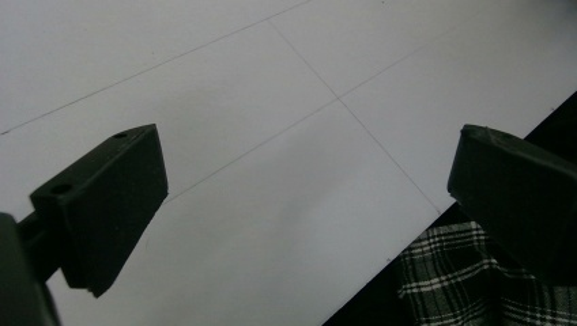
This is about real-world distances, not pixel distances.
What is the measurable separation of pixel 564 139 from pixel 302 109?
22.2 cm

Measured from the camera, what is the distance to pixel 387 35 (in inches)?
9.99

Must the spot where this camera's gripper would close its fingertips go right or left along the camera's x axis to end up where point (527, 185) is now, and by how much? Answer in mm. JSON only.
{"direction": "right", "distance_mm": 49}

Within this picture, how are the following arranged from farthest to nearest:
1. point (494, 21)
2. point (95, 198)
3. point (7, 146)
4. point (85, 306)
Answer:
point (494, 21)
point (7, 146)
point (85, 306)
point (95, 198)

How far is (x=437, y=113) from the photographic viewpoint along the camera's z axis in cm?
22.9

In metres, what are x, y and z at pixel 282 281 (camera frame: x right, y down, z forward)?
(-0.004, 0.068, 0.168)

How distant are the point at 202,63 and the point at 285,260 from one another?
0.499 ft

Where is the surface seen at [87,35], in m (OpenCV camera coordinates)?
(-0.147, -0.093, 0.214)

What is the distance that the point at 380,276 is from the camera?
17.8cm

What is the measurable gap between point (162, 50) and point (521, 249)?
235mm

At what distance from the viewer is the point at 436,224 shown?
0.198 meters

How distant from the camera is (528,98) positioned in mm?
248

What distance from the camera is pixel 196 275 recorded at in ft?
0.535

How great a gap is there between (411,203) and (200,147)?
0.145 meters

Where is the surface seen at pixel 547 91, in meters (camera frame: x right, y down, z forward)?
(0.224, -0.062, 0.253)

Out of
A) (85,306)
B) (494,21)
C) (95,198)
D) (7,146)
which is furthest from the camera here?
(494,21)

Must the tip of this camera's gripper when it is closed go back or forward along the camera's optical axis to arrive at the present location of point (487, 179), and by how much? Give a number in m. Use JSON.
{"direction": "back", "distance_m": 0.031}

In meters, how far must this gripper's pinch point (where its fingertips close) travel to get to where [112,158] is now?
0.060

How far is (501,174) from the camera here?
0.238 feet

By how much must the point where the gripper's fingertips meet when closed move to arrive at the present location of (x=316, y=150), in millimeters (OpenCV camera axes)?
(14, -4, 95)

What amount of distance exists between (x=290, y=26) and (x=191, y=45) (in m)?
0.082

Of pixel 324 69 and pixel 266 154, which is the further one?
pixel 324 69

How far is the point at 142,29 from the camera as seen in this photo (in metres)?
0.223

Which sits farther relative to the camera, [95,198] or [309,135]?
[309,135]

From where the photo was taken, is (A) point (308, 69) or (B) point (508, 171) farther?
(A) point (308, 69)

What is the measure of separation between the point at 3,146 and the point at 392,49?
282mm

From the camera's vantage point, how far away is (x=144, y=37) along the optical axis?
0.220 metres
